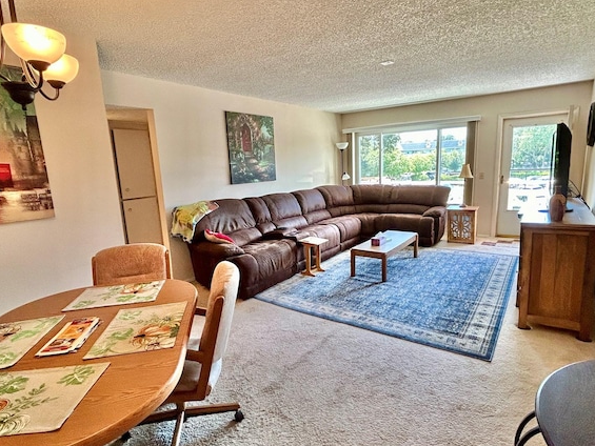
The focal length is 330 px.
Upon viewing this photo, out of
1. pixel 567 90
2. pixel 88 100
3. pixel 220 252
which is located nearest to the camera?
pixel 88 100

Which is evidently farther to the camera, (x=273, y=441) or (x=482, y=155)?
(x=482, y=155)

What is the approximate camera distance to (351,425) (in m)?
1.71

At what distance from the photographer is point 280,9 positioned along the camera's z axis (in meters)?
2.19

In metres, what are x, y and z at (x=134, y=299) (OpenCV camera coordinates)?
(-0.81, 0.38, 1.65)

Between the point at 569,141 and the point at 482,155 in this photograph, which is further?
the point at 482,155

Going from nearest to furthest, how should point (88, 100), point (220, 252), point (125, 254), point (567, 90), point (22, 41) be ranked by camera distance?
point (22, 41)
point (125, 254)
point (88, 100)
point (220, 252)
point (567, 90)

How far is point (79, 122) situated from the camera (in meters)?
2.55

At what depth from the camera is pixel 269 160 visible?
5207 mm

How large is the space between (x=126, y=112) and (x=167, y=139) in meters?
0.61

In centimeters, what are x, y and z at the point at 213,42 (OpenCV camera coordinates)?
(-68, -145, 270)

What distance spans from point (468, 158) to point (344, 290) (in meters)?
3.69

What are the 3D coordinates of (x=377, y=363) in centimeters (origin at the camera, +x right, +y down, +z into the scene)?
(54, 96, 223)

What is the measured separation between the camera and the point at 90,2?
2.03 m

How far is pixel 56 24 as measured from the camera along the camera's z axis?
7.61ft

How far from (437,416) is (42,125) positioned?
311 cm

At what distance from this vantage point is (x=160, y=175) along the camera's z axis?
383 centimetres

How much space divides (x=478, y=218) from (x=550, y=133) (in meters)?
1.62

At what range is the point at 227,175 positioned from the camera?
181 inches

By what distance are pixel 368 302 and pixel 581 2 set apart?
2.72 m

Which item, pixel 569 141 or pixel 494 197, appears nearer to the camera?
pixel 569 141

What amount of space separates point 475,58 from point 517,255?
2647 mm

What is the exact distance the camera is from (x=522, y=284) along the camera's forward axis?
8.37 feet
